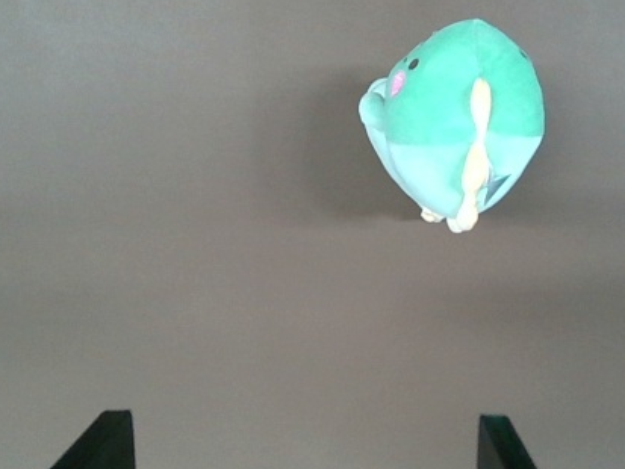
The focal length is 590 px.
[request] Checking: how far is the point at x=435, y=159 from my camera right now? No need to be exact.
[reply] 36 cm
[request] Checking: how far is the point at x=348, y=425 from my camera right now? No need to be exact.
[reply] 59 cm
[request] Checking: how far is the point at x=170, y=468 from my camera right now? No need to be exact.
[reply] 62 cm
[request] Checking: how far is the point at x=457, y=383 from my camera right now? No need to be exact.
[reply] 57 cm
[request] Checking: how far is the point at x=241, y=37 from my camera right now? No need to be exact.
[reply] 51 cm
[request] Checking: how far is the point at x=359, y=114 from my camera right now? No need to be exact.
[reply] 47 cm
